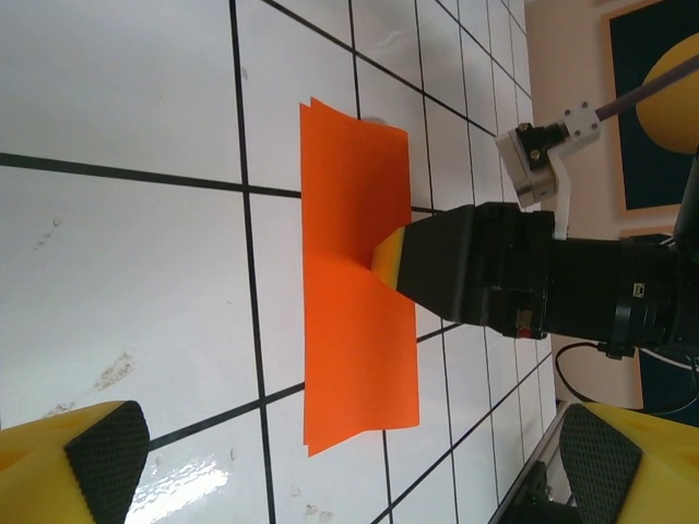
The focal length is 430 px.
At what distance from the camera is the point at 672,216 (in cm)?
63.6

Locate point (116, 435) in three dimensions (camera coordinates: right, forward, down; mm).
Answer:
(-45, 84, 33)

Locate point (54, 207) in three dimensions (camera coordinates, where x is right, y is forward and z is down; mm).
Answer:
(-94, 138, -18)

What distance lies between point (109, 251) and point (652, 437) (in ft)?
0.524

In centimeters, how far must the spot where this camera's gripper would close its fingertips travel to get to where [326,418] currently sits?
15.2

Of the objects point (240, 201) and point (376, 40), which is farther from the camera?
point (376, 40)

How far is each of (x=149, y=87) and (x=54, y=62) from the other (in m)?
0.033

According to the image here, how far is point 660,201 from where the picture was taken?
25.34 inches

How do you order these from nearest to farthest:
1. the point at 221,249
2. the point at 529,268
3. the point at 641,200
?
the point at 221,249 → the point at 529,268 → the point at 641,200

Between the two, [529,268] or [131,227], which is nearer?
[131,227]

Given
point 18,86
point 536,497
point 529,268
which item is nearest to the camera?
point 18,86

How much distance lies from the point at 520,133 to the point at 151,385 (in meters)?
0.231

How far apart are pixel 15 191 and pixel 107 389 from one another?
0.070 meters

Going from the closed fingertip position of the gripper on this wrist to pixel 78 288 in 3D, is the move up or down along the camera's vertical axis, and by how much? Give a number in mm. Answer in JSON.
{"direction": "up", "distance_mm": 26}

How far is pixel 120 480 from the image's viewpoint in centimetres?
8.6

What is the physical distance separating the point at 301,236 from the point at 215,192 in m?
0.057

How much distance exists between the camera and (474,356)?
0.415 m

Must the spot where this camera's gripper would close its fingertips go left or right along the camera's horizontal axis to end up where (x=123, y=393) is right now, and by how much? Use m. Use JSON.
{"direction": "left", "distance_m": 0.080}

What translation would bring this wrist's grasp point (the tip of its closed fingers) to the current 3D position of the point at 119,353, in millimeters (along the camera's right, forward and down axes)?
(-81, 57, -3)

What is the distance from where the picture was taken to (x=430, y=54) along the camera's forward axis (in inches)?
14.96

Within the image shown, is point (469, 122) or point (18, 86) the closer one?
point (18, 86)

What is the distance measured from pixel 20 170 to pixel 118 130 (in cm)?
3.6

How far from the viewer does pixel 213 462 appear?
0.178 m

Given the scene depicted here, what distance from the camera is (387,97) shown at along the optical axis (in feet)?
1.026

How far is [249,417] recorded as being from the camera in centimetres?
19.5

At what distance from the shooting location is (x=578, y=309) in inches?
8.72

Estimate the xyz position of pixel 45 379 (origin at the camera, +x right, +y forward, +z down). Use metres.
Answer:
(-0.094, 0.132, 0.036)
